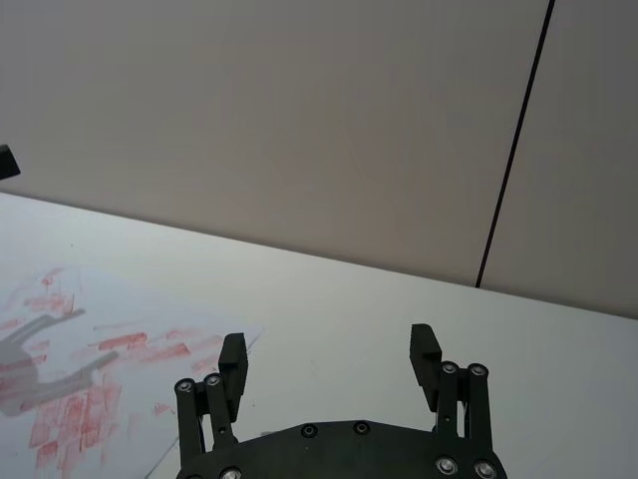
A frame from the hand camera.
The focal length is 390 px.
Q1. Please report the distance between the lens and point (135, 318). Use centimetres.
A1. 40.7 cm

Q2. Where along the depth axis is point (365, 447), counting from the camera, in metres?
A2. 0.104 m

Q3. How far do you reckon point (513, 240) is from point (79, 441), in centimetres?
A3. 46.0 cm

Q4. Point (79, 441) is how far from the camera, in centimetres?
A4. 28.7 cm

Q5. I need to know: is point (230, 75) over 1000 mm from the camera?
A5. no

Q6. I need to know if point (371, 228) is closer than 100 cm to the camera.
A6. yes

